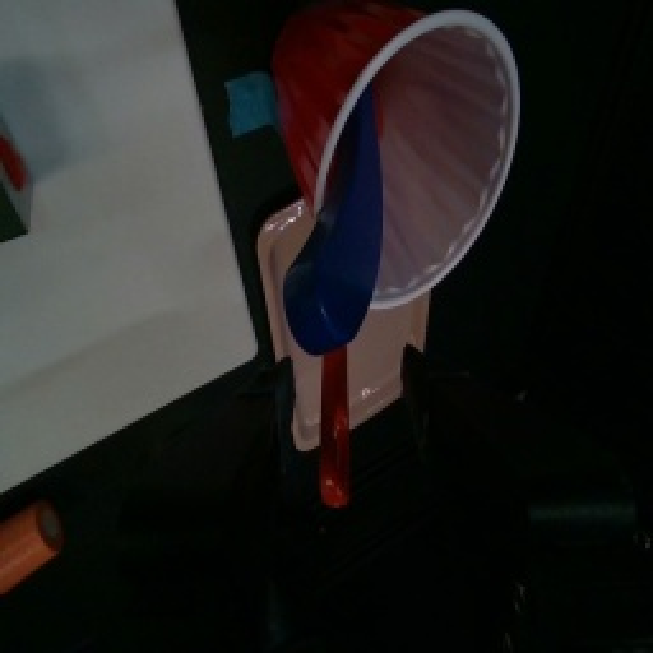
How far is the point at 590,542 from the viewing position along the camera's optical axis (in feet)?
0.232

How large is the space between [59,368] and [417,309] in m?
0.292

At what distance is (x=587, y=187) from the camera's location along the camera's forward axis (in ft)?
1.398

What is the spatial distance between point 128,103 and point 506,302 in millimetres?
416

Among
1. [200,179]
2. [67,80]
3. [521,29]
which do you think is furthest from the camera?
[521,29]

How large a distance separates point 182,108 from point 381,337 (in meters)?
0.239

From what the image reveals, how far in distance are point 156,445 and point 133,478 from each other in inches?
1.24

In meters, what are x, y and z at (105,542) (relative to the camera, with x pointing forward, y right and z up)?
(0.340, -0.192, -0.139)

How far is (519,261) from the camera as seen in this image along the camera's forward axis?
438mm

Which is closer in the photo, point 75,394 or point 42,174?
point 42,174

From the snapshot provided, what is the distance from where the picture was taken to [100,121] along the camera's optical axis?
0.189 meters

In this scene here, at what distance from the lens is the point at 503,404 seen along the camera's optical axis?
0.321 feet

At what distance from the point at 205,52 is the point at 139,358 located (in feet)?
0.490

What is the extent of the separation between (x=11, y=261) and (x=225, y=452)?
0.187 metres

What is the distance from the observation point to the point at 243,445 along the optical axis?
0.286ft

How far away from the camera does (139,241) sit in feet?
0.742

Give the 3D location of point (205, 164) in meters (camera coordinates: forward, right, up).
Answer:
(0.221, -0.069, 0.068)

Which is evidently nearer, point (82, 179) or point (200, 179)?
point (82, 179)

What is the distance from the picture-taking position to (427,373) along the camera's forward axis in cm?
11.9

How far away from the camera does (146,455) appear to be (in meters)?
0.311

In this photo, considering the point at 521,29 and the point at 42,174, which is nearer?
the point at 42,174

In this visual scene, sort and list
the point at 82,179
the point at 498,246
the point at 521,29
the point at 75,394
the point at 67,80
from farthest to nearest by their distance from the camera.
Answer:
the point at 498,246 > the point at 521,29 > the point at 75,394 > the point at 82,179 > the point at 67,80

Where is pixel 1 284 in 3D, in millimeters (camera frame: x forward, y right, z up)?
(204, -169, 17)
